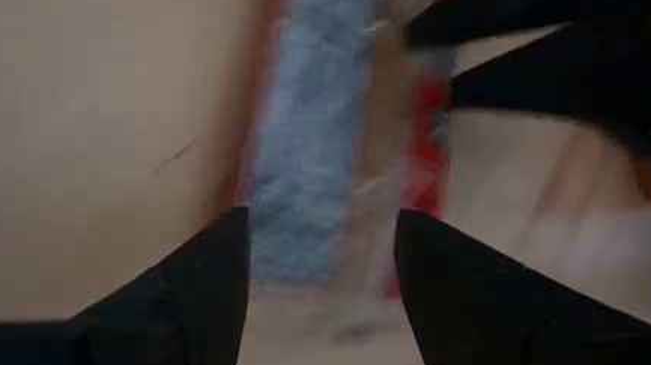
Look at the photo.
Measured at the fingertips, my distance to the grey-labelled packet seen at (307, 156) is 4 cm.
